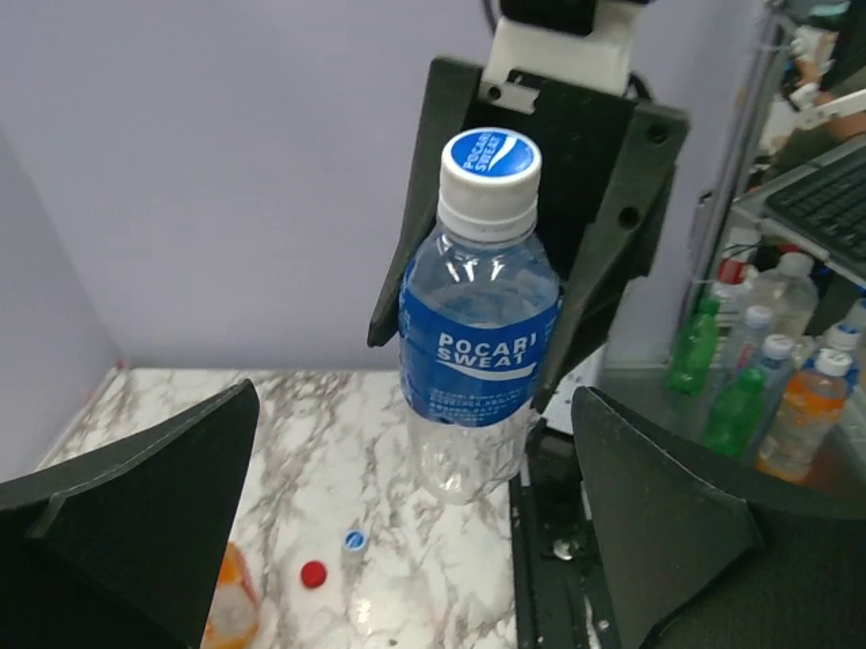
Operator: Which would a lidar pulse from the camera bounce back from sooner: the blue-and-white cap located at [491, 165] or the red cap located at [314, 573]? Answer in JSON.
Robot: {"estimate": "the blue-and-white cap"}
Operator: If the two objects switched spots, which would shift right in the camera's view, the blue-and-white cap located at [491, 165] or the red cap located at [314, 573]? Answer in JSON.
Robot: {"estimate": "the red cap"}
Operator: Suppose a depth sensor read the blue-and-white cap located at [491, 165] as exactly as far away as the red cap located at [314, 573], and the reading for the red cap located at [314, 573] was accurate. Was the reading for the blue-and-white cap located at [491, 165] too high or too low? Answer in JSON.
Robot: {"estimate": "too high"}
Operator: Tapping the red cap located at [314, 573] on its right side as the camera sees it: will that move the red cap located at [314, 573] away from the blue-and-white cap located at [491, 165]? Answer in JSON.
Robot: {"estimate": "yes"}
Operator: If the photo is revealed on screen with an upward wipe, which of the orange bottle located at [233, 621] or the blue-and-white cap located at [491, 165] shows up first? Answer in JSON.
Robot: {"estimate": "the orange bottle"}
